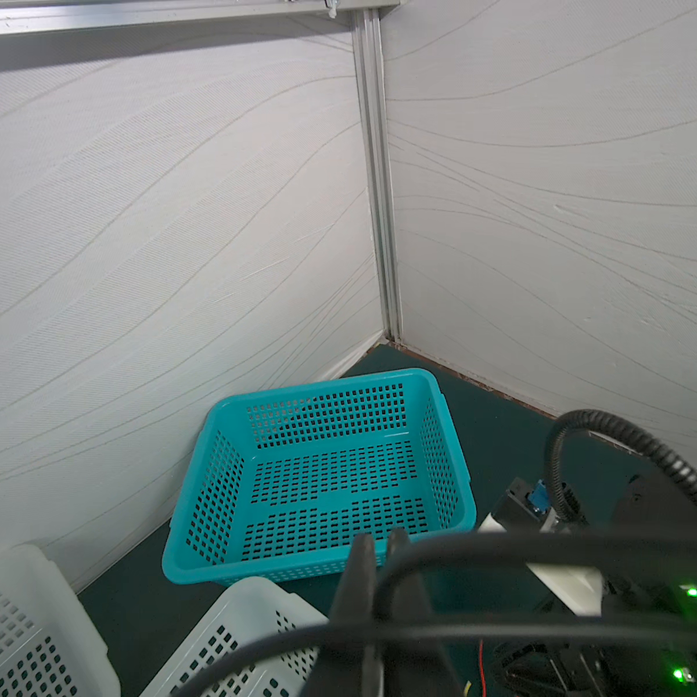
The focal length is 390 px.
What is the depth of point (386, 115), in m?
0.662
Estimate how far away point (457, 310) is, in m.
0.765
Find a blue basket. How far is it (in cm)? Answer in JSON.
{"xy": [320, 463], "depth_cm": 63.0}
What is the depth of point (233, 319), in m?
0.591
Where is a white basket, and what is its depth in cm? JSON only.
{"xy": [7, 640], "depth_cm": 45.6}
